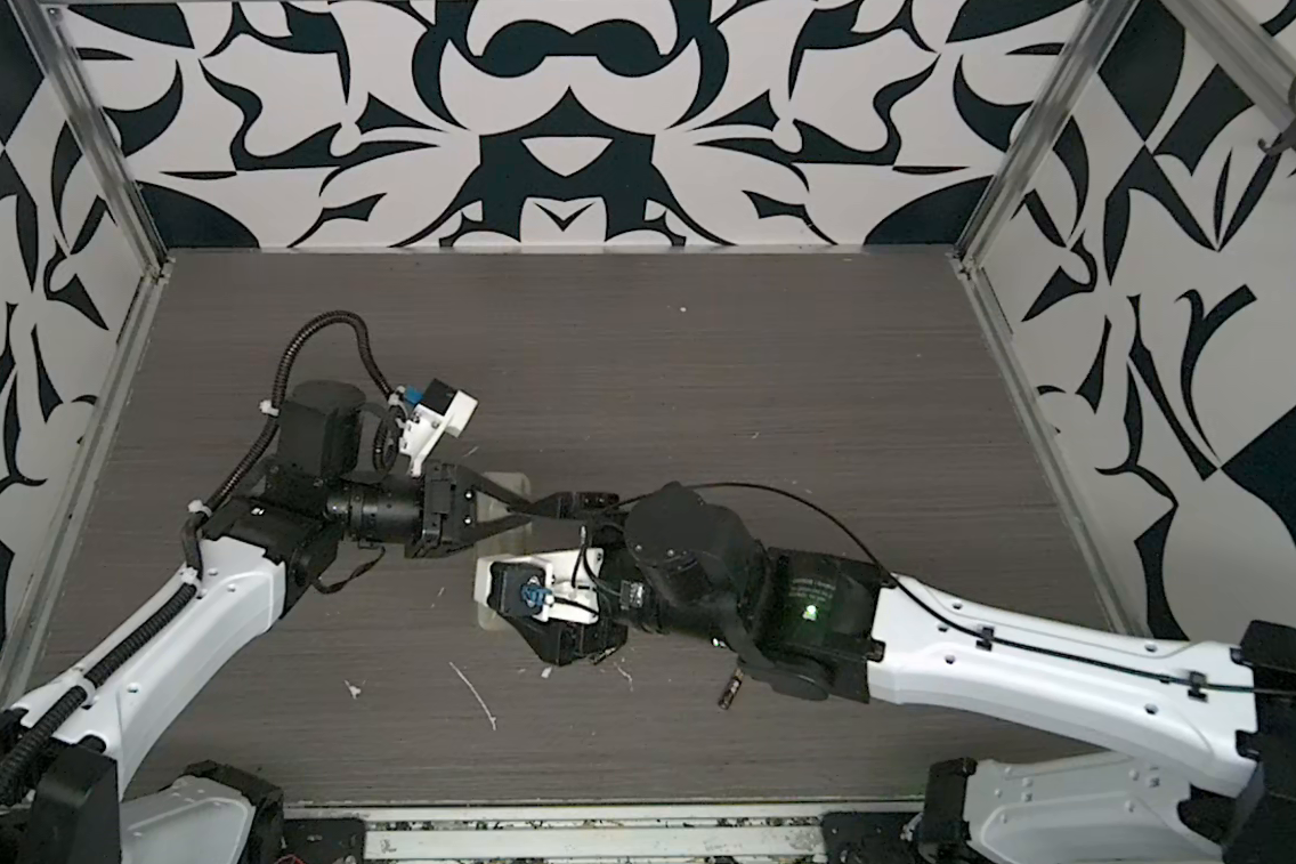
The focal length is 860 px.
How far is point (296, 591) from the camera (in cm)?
61.9
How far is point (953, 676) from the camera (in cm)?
48.7
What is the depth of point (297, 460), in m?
0.652
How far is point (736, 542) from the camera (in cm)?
52.9
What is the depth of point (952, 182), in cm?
119.9
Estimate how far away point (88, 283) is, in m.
1.102
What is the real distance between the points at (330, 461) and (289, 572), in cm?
9.7
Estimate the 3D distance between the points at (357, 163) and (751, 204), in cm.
54.9
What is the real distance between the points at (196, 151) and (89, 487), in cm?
44.8
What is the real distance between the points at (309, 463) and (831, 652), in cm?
38.0
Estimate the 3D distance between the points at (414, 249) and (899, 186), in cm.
69.0
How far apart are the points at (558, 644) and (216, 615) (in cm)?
23.9
